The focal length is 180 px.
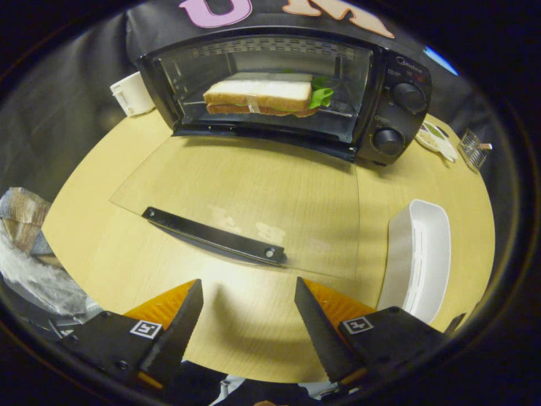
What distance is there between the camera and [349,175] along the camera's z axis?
23.1 cm

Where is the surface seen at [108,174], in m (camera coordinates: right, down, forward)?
(-0.332, -0.074, 0.270)

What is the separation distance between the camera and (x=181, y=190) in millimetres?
233

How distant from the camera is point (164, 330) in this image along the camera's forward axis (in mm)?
57

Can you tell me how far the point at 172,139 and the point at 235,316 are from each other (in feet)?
1.096

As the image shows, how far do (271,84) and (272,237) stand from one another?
0.191 meters

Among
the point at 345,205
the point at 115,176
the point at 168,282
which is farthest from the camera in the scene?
the point at 115,176

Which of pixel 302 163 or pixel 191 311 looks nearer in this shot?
pixel 191 311

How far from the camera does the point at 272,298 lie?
161 millimetres

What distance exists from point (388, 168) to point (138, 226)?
0.375 meters

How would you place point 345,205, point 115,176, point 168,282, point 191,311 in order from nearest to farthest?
point 191,311 → point 168,282 → point 345,205 → point 115,176

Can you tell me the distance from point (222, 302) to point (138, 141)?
0.391 metres

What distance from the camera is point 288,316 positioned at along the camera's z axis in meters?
0.150

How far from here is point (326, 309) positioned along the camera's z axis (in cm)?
9.0

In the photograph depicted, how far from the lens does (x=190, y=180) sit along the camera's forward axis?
240mm

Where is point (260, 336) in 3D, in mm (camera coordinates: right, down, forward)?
(-5, 152, 137)

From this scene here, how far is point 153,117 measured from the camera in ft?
1.141

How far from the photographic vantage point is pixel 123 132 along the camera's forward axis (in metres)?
0.344

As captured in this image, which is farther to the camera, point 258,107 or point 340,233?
point 340,233

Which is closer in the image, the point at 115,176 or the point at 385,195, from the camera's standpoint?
the point at 385,195

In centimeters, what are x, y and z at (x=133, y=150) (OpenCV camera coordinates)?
(-27.9, -13.0, 29.3)

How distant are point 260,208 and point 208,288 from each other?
120mm

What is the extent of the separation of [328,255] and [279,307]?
0.262 ft
